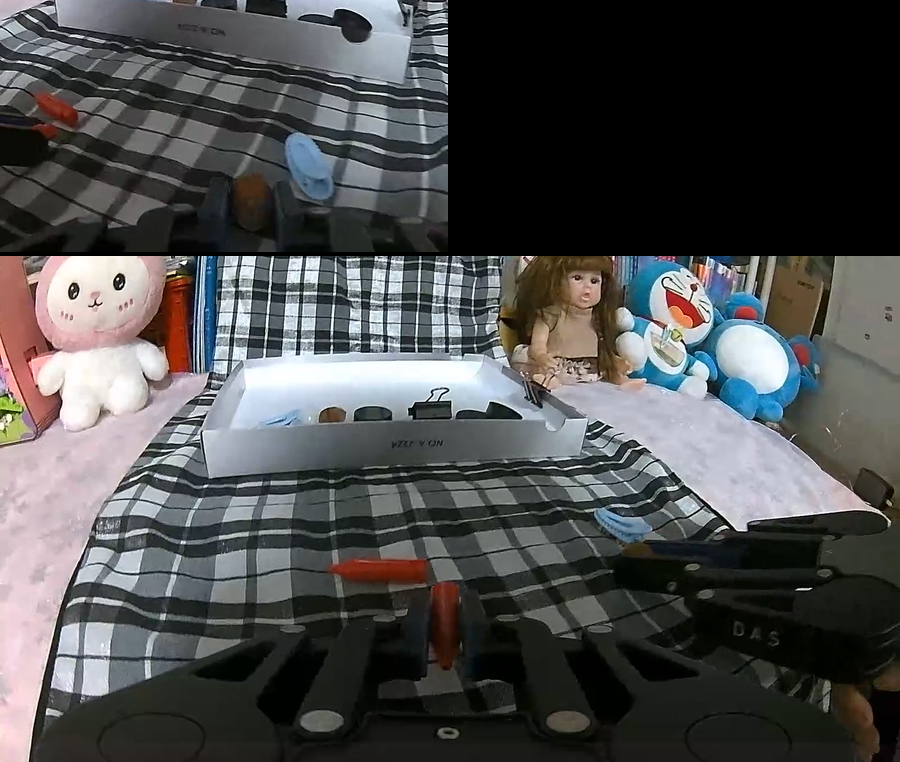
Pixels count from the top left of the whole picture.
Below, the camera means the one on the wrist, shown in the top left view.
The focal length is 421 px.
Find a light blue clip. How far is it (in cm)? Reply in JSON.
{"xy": [307, 166], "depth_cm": 19.0}
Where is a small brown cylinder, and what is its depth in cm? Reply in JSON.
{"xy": [250, 200], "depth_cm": 13.3}
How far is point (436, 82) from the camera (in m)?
0.28
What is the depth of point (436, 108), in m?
0.25
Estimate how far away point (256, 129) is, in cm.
22.7
